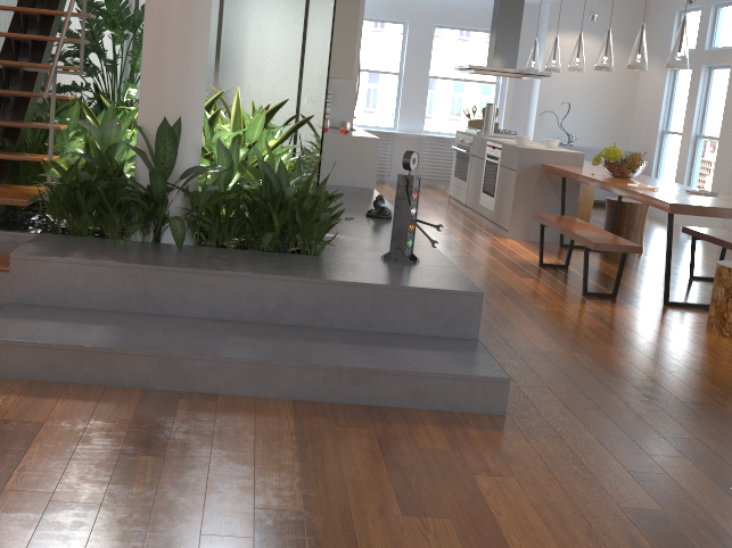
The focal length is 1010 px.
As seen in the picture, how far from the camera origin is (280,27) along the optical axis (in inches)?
357

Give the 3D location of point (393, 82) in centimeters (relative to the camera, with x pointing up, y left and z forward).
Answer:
(262, -37, 1377)

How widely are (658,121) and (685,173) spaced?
1154 mm

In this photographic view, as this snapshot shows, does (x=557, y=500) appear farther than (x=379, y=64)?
No

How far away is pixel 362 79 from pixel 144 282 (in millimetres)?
9766

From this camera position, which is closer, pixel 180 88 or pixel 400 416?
pixel 400 416

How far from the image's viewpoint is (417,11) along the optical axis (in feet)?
44.4

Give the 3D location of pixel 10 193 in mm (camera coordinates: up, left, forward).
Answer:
(404, 1786, 4983)

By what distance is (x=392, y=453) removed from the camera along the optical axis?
11.4 feet

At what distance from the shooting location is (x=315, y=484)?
3.13 meters

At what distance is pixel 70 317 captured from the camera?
13.8ft

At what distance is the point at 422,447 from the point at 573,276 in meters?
4.20

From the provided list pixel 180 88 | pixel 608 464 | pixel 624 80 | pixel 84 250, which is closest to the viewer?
pixel 608 464

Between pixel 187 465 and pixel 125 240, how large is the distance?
2027mm

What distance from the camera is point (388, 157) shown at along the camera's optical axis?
13.9 m

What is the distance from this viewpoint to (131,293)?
173 inches

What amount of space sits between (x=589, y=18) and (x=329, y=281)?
30.0 ft

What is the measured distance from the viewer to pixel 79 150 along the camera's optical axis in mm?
5262

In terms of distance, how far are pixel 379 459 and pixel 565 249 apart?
5.82 meters

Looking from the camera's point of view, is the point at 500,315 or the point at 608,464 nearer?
the point at 608,464

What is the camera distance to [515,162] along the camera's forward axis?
919 cm

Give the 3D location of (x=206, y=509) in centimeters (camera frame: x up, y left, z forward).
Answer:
(-67, 45, 286)

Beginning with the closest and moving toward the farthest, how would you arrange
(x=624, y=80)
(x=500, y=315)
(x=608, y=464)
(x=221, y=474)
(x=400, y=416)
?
(x=221, y=474) < (x=608, y=464) < (x=400, y=416) < (x=500, y=315) < (x=624, y=80)
